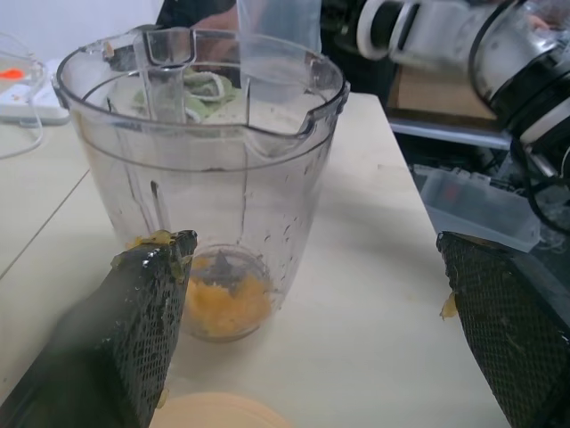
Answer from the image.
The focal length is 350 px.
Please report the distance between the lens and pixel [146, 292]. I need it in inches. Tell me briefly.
Along the camera's viewing axis, pixel [146, 292] is 2.6 inches out.
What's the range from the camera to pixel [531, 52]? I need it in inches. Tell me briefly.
Measured from the camera, pixel [531, 52] is 10.2 inches away.
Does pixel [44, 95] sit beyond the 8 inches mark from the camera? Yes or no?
yes
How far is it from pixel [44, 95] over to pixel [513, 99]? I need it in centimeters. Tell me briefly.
As the crow flies, pixel [44, 95] to pixel [513, 99] is 53.9 centimeters.
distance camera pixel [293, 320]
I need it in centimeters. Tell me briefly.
Pixel [293, 320] appears at a camera distance of 26.7 centimeters.
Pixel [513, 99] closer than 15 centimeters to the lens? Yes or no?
no
